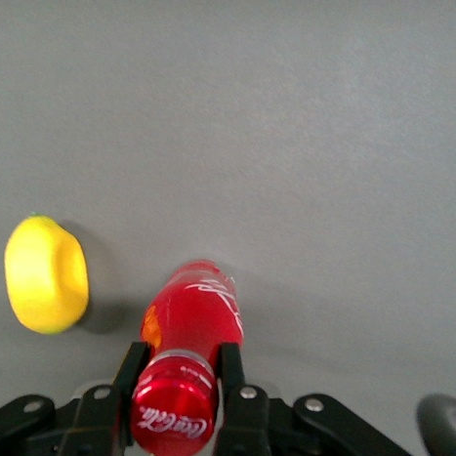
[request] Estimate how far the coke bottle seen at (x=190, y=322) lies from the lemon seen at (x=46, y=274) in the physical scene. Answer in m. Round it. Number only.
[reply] 0.13
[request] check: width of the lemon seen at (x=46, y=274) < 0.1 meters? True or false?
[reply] true
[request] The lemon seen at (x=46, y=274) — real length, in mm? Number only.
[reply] 82
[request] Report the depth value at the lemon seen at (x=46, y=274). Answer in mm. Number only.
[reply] 241
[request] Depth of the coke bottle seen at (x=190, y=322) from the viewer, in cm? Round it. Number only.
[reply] 15
